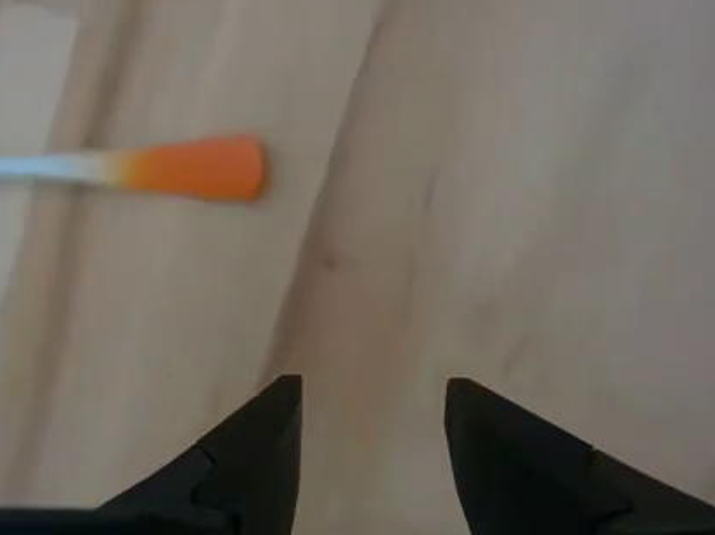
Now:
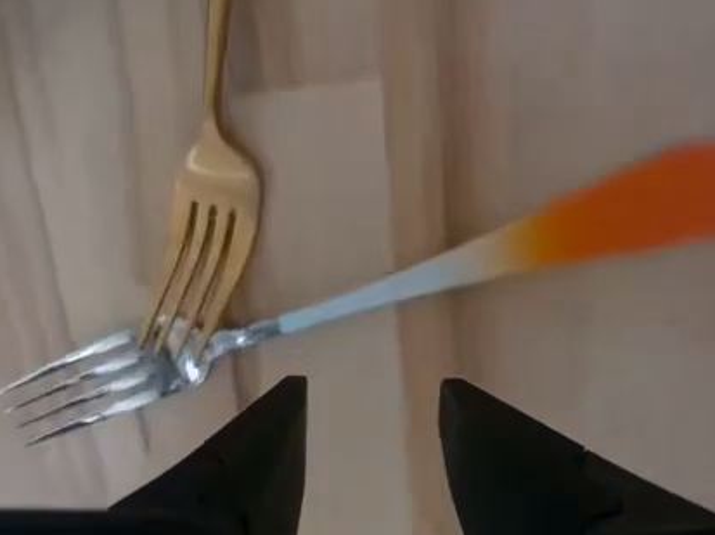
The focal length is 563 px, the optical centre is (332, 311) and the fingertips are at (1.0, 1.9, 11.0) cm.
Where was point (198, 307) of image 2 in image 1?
out of view
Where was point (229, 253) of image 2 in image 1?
out of view
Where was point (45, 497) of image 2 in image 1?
out of view
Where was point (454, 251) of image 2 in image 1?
[85, 154]
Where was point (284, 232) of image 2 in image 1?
out of view
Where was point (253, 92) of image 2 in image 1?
out of view
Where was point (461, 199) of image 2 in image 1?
[104, 120]
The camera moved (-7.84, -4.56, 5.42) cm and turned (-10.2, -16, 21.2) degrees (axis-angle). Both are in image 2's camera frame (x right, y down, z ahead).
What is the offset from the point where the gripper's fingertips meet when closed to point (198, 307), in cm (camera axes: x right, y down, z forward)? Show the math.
Match in image 1: out of view, so can't triangulate
Depth by eye ≈ 16.4 cm
Right of the camera = (x − centre x) × depth / focal length = (198 − 332) × 16.4 / 563 = -3.9 cm
Down from the camera = (y − centre y) × depth / focal length = (307 − 311) × 16.4 / 563 = -0.1 cm
Offset = (right, down, depth) − fingertips = (-3.9, -0.1, 16.4) − (1.0, 1.9, 11.0) = (-4.9, -2.0, 5.4) cm
Between the fingers? no
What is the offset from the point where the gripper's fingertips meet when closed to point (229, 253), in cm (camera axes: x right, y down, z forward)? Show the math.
Match in image 1: out of view, so can't triangulate
Depth by eye ≈ 15.6 cm
Right of the camera = (x − centre x) × depth / focal length = (229 − 332) × 15.6 / 563 = -2.9 cm
Down from the camera = (y − centre y) × depth / focal length = (253 − 311) × 15.6 / 563 = -1.6 cm
Offset = (right, down, depth) − fingertips = (-2.9, -1.6, 15.6) − (1.0, 1.9, 11.0) = (-3.9, -3.5, 4.6) cm
Between the fingers? no
